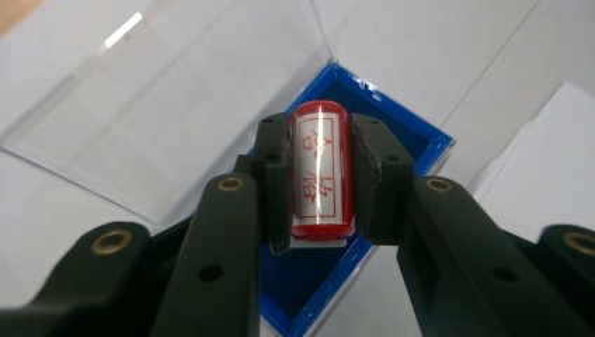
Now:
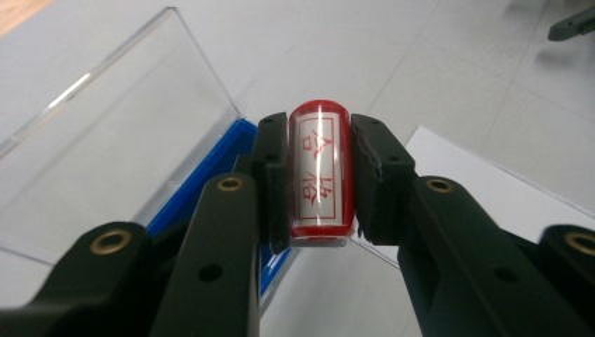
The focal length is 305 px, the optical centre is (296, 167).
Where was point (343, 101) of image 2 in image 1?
[458, 48]
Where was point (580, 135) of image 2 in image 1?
out of view
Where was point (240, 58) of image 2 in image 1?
out of view
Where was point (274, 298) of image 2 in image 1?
[361, 277]
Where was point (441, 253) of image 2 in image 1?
on the gripper
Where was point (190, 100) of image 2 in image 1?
[271, 41]
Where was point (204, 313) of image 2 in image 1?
on the gripper
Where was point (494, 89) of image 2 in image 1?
out of view
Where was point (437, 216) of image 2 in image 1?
on the gripper
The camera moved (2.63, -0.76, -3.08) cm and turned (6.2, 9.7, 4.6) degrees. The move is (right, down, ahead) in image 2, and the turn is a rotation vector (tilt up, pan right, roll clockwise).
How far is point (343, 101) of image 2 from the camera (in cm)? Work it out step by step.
Match in image 1: (458, 48)
Lens distortion: small
With the camera's turn undone = (458, 48) rotated by (-6.2, -9.7, -4.6) degrees = (385, 82)
Disparity in x = 385 − 343 = 42 px
Pixels from centre = 385 − 296 = 89 px
Depth = (focal length × move right − pixels from centre × move ahead) / disparity = (305 × 2.63 − 89 × (-3.08)) / 42 = (802.15 − (-274.12)) / 42 = 1076.27 / 42 = 25.6 cm
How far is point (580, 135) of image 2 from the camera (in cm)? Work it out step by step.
Match in image 1: out of view, so can't triangulate
Depth ≈ 24.5 cm
